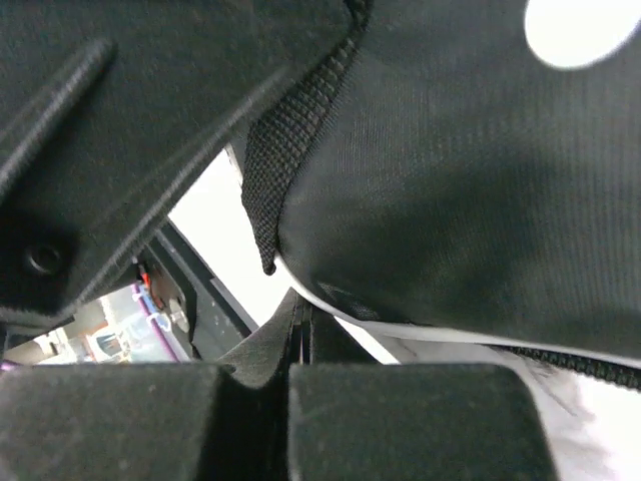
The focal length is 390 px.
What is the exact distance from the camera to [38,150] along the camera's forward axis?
2.49 inches

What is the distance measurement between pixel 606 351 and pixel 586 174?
0.123 feet

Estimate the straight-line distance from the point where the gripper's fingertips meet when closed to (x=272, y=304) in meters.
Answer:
0.053

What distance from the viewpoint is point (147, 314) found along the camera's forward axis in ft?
1.403

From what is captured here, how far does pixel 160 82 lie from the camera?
6.2 centimetres

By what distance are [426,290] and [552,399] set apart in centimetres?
4.1

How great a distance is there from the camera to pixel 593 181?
7.4 centimetres

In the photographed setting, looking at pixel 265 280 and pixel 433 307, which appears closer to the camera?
pixel 433 307

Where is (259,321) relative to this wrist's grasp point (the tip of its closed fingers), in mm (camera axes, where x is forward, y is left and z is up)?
(70, 29, -24)

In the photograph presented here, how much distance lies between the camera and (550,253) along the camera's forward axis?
0.286ft

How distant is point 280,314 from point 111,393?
8.0cm

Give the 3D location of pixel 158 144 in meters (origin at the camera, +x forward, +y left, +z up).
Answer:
(0.070, 0.030, 0.018)

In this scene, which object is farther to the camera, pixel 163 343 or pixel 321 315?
pixel 163 343

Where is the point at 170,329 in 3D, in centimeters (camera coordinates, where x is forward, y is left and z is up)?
(38.4, 14.9, -8.5)

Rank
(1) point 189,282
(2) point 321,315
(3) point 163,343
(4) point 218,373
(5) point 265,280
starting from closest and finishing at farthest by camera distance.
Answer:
(4) point 218,373 < (2) point 321,315 < (5) point 265,280 < (1) point 189,282 < (3) point 163,343

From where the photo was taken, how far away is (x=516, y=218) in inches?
3.49

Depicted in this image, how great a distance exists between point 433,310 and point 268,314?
11.0 centimetres

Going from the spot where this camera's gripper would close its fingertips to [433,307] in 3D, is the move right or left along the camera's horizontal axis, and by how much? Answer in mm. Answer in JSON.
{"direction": "right", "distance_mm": 38}

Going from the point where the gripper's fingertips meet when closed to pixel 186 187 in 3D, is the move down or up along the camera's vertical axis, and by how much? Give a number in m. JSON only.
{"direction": "up", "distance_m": 0.030}

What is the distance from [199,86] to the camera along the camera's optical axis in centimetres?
6.5

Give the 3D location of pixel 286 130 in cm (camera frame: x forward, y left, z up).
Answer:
(10.0, 0.9, 2.8)

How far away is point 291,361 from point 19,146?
0.062 metres

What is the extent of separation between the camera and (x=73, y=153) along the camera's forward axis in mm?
67

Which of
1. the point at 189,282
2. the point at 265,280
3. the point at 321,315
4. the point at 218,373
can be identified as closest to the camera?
the point at 218,373

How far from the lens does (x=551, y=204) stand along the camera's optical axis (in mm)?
82
